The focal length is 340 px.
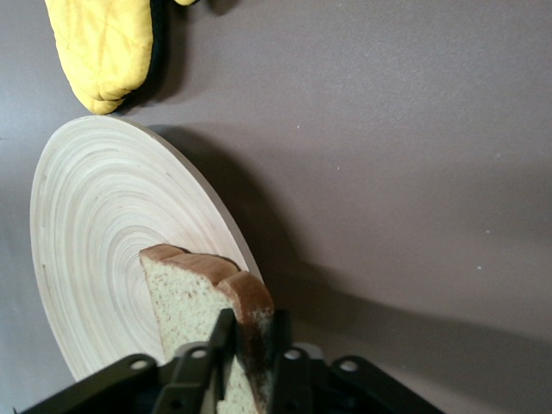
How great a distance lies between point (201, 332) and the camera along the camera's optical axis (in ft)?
0.568

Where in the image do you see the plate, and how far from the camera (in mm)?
(103,224), 266 mm

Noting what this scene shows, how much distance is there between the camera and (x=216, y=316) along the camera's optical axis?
0.523 ft

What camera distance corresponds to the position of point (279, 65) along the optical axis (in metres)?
0.172

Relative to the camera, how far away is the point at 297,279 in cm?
19.1

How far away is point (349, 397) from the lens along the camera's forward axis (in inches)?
4.02

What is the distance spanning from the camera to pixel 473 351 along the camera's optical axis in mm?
145

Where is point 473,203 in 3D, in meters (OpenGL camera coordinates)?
(0.079, 0.002, -0.134)

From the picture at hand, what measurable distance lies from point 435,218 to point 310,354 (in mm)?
78

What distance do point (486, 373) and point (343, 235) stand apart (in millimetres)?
86

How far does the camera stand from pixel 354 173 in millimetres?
160

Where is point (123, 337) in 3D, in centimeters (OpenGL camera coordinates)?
(-13.7, -11.5, -29.3)

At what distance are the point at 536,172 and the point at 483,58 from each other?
0.047m

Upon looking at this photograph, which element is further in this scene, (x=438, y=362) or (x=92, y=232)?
(x=92, y=232)

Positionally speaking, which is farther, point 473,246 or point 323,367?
point 473,246

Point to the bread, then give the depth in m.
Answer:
(203, 297), 0.164 m

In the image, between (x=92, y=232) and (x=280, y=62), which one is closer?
(x=280, y=62)

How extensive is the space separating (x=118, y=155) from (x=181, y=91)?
0.060 metres

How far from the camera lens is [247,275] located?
0.154 meters
